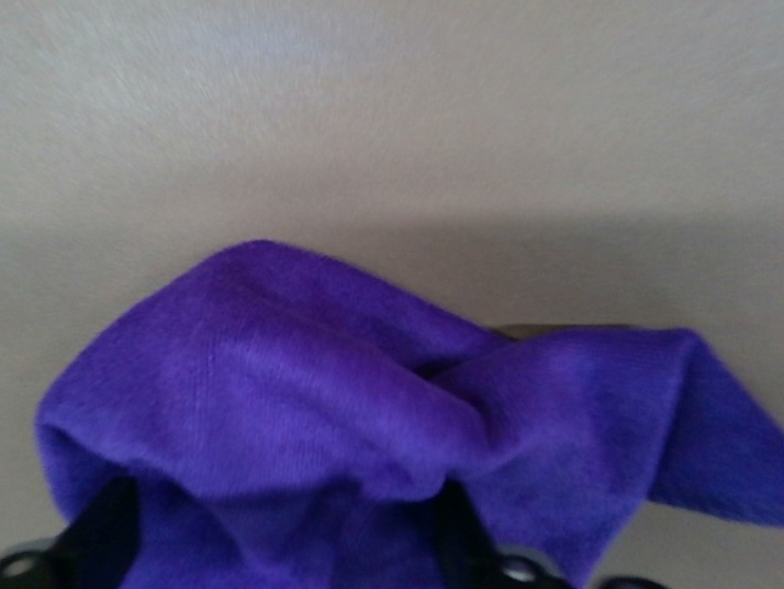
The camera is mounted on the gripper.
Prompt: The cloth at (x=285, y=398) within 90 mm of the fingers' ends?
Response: yes

